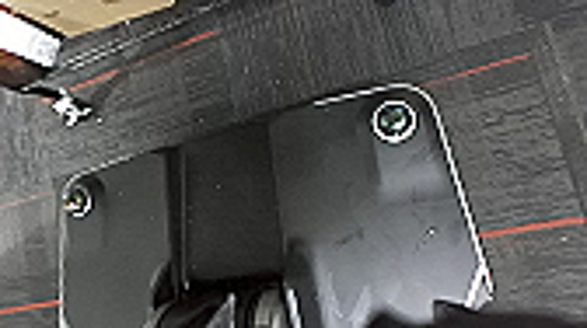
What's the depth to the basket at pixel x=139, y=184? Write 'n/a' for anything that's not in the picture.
n/a
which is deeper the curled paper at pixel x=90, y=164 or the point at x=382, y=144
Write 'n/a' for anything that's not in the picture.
n/a
